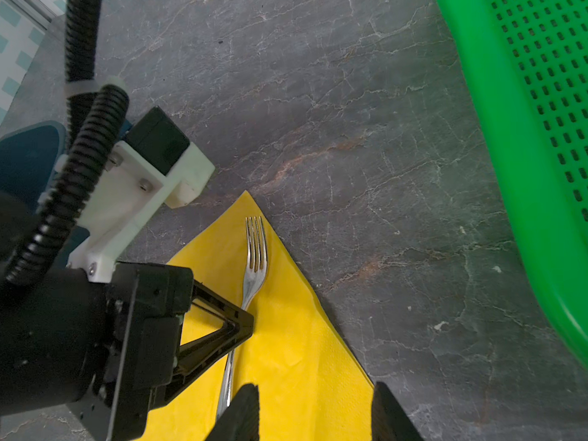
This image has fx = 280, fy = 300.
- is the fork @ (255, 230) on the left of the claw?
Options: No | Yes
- Yes
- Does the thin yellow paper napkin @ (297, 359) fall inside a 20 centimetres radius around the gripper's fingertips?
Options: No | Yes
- Yes
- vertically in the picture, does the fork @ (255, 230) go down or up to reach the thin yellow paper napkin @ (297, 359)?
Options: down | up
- down
